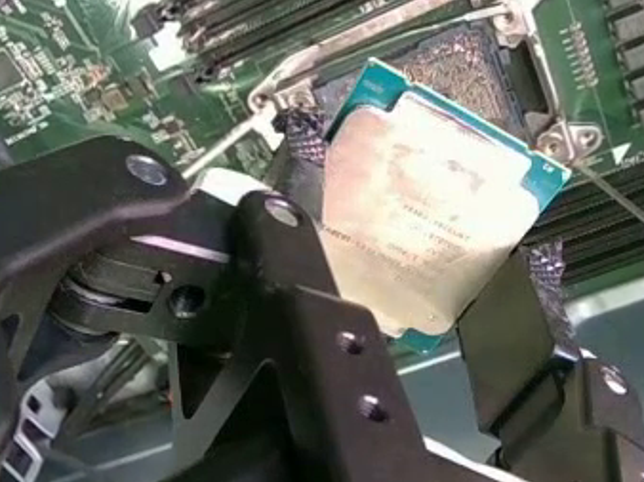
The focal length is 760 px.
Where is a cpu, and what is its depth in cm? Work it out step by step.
Location: (433, 216)
Opposite edges: (323, 159), (500, 264)
Size in pixels = sqrt((500 - 323)**2 + (264 - 159)**2) = 206 px
Physical size ~ 3.9 cm
Distance from the camera = focal length * physical size / size in pixels = 760 * 3.9 / 206 = 14.4 cm
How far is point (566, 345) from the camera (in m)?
0.127
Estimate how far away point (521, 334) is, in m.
0.136
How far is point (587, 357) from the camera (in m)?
0.126
